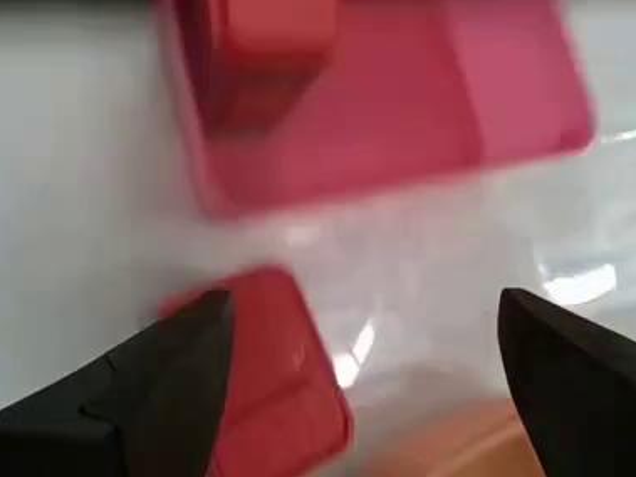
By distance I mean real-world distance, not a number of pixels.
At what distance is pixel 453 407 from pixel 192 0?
0.224 metres

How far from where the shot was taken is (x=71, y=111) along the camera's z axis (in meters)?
0.237

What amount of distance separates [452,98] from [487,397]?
0.164 m

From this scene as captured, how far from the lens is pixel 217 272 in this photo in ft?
0.816

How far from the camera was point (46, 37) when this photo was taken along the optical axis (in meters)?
0.238

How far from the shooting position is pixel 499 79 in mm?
289

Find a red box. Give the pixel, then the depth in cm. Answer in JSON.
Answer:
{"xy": [271, 385], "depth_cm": 16.6}

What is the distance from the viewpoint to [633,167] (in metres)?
0.351

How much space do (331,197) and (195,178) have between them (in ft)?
0.220

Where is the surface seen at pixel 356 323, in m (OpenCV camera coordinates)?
(0.019, 0.041, 0.268)

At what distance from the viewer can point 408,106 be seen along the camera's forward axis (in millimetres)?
293

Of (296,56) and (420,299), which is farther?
(420,299)

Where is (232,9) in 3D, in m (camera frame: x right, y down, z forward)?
(-0.028, -0.076, 0.177)

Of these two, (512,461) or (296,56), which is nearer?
(296,56)

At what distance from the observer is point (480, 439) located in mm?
199

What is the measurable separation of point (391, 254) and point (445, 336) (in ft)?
0.169

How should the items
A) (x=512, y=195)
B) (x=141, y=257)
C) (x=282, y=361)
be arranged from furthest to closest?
(x=512, y=195)
(x=141, y=257)
(x=282, y=361)

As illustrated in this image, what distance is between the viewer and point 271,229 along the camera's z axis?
0.261 m
